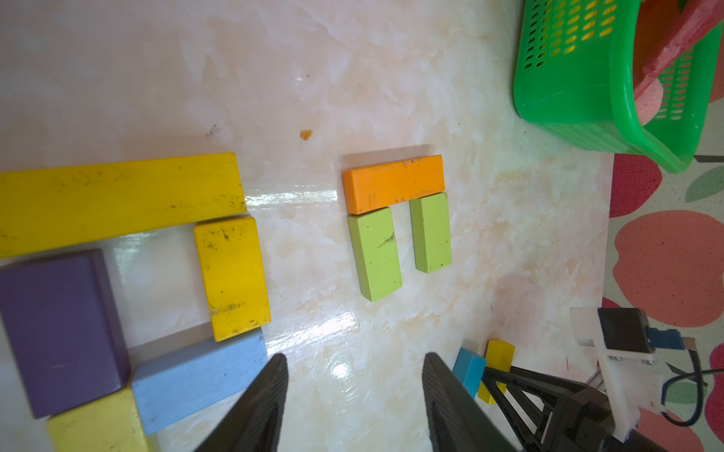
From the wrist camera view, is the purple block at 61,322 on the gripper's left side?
yes

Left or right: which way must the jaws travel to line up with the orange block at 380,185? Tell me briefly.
Looks like right.

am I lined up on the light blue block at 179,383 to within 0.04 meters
no

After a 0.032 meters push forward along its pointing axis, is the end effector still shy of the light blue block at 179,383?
no

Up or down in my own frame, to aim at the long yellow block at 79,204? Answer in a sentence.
The gripper should go up.

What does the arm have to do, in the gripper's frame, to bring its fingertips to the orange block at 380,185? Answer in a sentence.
You'd move 0.016 meters right, 0.029 meters up and 0.107 meters forward.

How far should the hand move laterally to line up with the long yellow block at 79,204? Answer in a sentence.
That's 0.114 meters left.

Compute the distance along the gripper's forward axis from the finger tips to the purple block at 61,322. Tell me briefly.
Approx. 0.013 meters.

